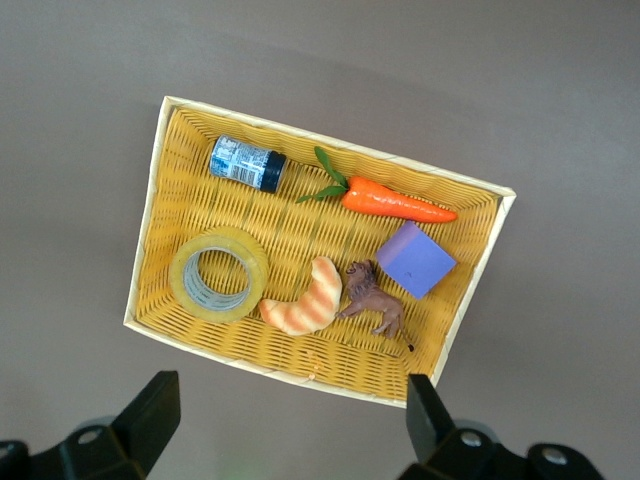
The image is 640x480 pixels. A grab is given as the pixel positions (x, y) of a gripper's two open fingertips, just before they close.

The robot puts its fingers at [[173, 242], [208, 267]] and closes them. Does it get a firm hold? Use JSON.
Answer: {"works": true}

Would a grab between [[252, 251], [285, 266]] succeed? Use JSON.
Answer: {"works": false, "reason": "finger_hits_object"}

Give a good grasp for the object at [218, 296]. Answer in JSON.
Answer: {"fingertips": [[237, 284], [262, 306]]}

